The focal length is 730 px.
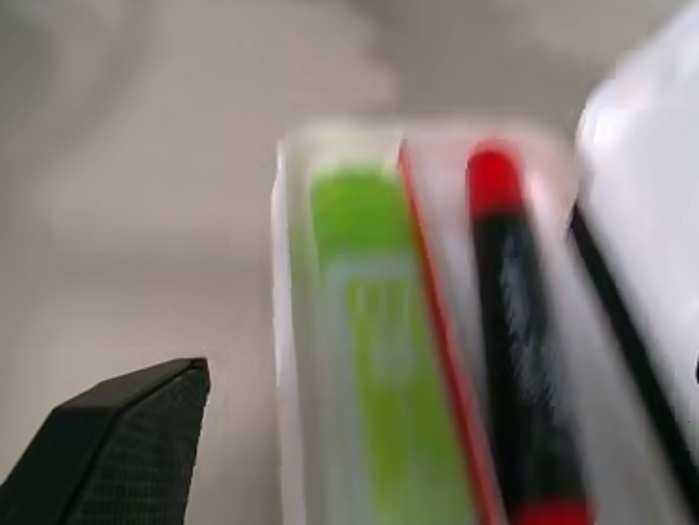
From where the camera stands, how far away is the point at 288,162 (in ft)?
0.719

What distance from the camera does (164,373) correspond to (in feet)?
0.300

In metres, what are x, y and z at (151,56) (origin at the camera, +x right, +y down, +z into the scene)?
(-0.073, -0.076, 0.283)

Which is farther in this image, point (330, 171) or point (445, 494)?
point (330, 171)

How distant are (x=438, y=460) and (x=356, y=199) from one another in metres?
0.081

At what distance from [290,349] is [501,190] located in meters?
0.075

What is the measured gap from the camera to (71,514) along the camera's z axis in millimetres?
63

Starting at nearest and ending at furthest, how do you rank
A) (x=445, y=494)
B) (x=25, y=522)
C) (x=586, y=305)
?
1. (x=25, y=522)
2. (x=445, y=494)
3. (x=586, y=305)

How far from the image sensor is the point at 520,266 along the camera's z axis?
182mm

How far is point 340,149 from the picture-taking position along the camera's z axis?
0.726 ft

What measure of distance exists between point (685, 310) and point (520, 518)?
0.225 feet

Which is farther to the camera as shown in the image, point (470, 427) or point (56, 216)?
point (56, 216)

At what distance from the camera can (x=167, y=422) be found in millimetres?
87

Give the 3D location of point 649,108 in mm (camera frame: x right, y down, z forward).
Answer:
(84, -43, 203)

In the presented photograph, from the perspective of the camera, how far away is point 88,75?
0.270 meters

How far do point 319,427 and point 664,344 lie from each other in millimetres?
85

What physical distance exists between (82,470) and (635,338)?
146 mm

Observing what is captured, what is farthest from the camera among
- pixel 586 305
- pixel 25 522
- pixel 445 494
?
pixel 586 305

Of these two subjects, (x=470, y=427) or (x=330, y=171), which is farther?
(x=330, y=171)

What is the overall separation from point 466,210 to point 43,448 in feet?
0.531

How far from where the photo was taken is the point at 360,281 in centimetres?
18.0

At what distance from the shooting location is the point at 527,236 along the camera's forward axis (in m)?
0.191

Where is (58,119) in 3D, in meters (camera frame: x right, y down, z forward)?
(-0.095, -0.046, 0.250)
